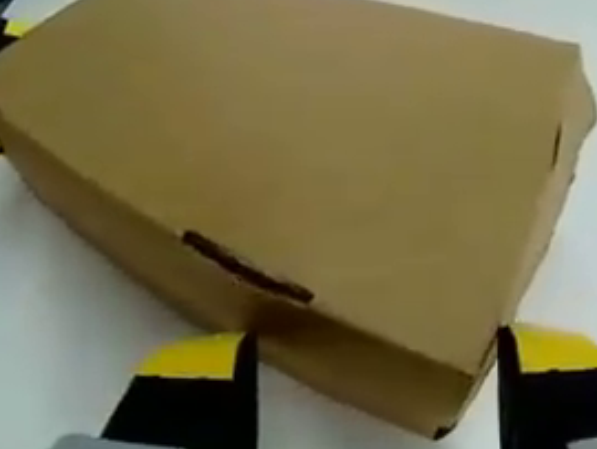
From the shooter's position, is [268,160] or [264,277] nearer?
[264,277]

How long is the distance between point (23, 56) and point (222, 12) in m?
0.12

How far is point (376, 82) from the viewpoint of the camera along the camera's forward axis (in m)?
0.15

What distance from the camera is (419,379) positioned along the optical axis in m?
0.10

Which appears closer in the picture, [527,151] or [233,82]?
[527,151]

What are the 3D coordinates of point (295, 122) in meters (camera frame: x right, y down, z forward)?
(-0.001, -0.032, 0.145)

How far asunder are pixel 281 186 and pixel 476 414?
119 mm

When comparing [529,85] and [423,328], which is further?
[529,85]

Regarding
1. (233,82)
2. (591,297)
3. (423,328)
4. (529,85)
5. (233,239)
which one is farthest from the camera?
(591,297)

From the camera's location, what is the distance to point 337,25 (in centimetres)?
18.1

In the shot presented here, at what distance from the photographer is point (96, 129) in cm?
16.0

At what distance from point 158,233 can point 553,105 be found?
0.13m

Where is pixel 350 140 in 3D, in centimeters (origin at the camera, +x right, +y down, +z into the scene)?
(1.5, -2.5, 13.5)

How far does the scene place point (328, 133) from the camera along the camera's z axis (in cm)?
13.9

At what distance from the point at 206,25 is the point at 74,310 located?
15.8 cm

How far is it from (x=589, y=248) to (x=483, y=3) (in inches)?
11.39

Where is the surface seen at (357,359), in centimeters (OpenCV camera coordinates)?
(1.4, 3.5, 11.6)

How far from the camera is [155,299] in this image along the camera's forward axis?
221 mm

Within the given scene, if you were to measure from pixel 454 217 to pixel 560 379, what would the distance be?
0.161 feet

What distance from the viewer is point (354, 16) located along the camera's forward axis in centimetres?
18.5

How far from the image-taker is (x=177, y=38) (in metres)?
0.20

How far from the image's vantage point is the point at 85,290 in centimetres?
22.9

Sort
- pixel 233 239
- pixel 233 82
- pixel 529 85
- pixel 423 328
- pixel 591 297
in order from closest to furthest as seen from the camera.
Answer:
pixel 423 328 < pixel 233 239 < pixel 529 85 < pixel 233 82 < pixel 591 297
